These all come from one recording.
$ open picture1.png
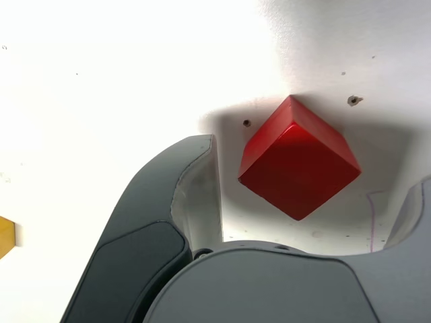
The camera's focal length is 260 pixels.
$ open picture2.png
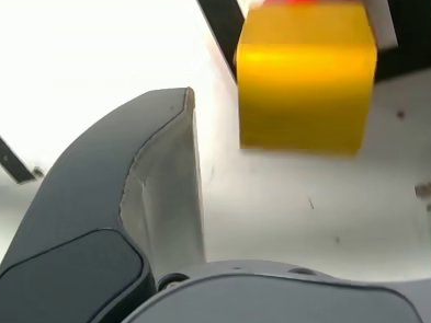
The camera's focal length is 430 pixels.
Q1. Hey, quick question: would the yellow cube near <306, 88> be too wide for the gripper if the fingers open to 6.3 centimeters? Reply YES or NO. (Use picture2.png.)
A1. NO

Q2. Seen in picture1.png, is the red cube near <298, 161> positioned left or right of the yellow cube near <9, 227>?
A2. right

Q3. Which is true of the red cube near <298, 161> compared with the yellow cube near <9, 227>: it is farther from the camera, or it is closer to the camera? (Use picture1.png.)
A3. closer

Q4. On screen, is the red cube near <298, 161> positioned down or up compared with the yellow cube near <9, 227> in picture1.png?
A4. up

